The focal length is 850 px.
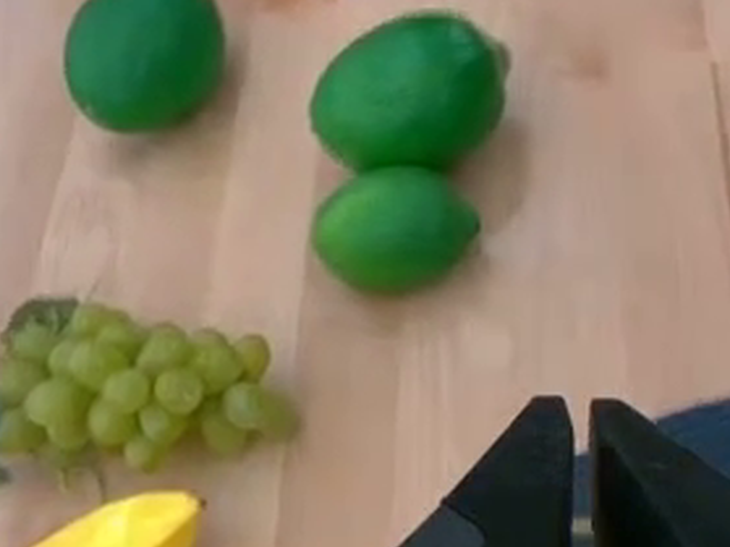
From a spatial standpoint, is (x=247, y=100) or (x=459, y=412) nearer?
(x=459, y=412)

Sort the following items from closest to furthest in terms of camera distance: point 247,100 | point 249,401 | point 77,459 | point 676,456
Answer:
point 676,456 < point 249,401 < point 77,459 < point 247,100

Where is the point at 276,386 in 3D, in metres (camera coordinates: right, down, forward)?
(-0.037, 0.049, 0.373)

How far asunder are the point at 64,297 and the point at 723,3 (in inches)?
13.66

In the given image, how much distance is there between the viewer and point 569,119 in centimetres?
38.6

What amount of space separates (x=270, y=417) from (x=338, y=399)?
0.106 feet

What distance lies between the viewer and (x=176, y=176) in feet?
1.464

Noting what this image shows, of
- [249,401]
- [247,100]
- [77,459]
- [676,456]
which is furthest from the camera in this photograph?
[247,100]

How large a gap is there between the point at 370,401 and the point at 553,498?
0.284 meters

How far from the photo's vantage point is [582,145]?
378 mm

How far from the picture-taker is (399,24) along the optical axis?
1.177ft

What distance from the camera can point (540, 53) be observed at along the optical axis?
1.340ft

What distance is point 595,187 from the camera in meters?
0.366

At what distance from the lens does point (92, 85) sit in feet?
1.378

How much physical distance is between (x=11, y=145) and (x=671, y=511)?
483mm

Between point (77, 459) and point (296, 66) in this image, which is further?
point (296, 66)

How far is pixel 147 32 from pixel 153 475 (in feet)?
0.661

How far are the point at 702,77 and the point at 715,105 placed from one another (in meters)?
0.017

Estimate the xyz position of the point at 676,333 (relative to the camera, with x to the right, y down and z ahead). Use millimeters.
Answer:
(124, 24, 324)

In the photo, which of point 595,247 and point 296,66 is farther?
point 296,66

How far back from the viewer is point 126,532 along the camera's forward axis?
1.038 ft

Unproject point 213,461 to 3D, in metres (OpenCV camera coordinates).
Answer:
(-0.062, 0.079, 0.367)

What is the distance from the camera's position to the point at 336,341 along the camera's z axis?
0.373 m
